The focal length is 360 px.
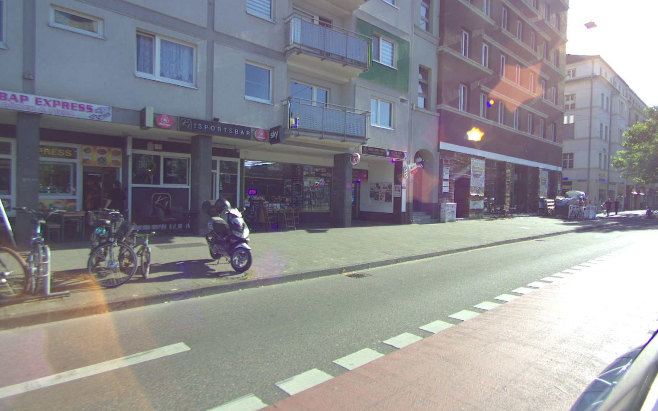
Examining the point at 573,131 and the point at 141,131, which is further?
the point at 573,131

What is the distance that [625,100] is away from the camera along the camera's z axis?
153ft

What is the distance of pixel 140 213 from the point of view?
486 inches

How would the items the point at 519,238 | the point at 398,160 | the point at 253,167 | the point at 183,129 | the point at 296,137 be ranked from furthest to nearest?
1. the point at 253,167
2. the point at 398,160
3. the point at 519,238
4. the point at 296,137
5. the point at 183,129

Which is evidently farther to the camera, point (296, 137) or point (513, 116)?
point (513, 116)

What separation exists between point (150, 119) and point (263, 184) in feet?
34.0

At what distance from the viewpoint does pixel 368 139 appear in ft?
48.0

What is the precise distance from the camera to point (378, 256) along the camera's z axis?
8.96 metres

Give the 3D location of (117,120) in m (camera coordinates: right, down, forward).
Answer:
(-5.80, -2.22, 9.64)

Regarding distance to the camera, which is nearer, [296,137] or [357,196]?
[296,137]

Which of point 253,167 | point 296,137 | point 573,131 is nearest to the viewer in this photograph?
point 296,137

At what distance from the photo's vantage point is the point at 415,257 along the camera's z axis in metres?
9.61

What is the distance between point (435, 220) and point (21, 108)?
17587mm

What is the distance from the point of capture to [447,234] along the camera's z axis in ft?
45.7

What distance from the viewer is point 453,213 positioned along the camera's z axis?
2041 centimetres

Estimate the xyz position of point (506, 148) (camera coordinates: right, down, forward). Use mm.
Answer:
(12236, -3792, 25267)

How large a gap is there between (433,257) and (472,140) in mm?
14698

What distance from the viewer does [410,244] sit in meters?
11.0

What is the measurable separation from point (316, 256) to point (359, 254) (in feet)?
3.89

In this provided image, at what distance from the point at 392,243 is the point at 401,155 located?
7255 mm

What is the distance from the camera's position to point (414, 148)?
18569mm

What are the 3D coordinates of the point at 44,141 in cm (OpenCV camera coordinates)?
(-855, -185, 1053)

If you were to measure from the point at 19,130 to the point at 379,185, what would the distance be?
15.0 meters
